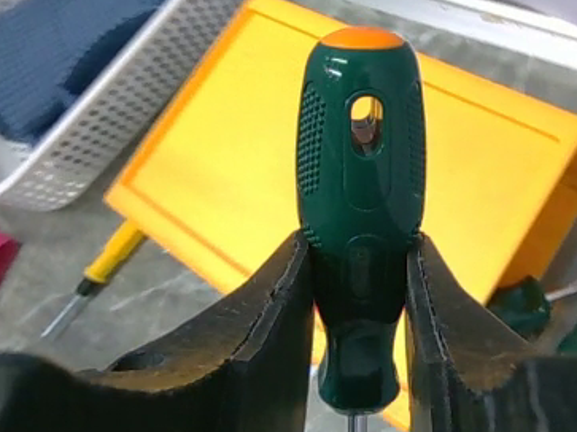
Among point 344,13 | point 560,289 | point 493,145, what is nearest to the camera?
point 493,145

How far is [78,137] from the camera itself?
55.3 cm

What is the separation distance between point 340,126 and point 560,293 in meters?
0.311

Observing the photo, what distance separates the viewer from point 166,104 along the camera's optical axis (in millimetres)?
616

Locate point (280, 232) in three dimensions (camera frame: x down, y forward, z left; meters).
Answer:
(0.008, 0.330, 0.003)

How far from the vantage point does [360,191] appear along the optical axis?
0.123 m

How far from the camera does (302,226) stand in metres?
0.136

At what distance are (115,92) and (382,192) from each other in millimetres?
464

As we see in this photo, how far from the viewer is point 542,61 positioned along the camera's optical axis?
1.464ft

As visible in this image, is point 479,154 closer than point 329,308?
No

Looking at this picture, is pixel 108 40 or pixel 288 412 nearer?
pixel 288 412

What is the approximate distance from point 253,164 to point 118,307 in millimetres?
260

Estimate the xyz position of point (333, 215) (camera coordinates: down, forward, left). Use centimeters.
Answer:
(0.0, 12.7, -0.9)

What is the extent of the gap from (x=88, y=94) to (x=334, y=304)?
444mm

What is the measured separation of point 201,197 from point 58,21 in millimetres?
384

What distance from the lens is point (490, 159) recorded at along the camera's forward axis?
11.32 inches

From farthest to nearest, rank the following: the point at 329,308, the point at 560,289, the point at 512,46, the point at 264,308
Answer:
the point at 512,46 → the point at 560,289 → the point at 329,308 → the point at 264,308

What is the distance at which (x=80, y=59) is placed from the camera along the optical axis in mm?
568

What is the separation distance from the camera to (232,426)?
0.236ft

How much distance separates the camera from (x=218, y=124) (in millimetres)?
375

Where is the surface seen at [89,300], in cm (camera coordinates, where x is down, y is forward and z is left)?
(7.2, 57.5, 16.9)

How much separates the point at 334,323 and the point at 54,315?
50.0 cm

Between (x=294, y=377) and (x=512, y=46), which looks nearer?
(x=294, y=377)
